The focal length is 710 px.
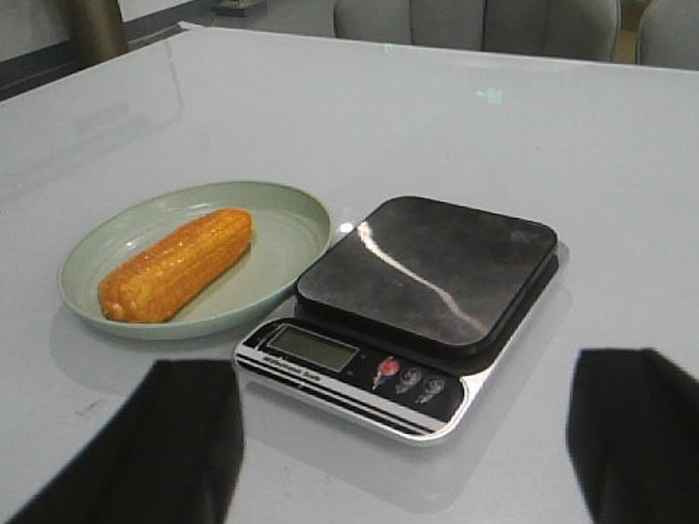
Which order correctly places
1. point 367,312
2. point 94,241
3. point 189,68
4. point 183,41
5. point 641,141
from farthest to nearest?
point 183,41, point 189,68, point 641,141, point 94,241, point 367,312

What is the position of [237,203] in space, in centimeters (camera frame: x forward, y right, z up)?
(61.1, -9.5, 5.0)

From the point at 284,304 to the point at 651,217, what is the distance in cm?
29.5

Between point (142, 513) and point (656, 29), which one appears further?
point (656, 29)

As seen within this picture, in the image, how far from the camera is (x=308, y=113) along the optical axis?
815mm

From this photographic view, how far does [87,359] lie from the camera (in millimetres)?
484

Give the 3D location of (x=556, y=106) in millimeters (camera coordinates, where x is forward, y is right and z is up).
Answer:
(754, 224, 168)

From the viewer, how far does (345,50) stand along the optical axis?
1015 mm

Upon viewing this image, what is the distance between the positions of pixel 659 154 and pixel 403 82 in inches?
13.55

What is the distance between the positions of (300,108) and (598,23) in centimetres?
48.1

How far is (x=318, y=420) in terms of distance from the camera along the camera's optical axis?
16.14 inches

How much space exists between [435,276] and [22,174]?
50.5 cm

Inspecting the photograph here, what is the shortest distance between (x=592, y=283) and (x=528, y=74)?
1.452 feet

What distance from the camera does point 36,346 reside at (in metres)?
0.503

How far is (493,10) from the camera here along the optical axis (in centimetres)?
118.7

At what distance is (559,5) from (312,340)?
0.855 metres

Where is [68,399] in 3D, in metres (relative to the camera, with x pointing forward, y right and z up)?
(0.453, -0.169, -0.083)

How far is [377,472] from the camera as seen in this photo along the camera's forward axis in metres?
0.375

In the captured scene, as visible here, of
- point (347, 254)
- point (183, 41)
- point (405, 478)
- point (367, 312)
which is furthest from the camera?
point (183, 41)

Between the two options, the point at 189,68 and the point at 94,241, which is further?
the point at 189,68

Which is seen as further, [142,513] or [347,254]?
[347,254]

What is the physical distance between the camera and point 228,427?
0.338ft

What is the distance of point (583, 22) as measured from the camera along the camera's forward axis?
1.028 meters
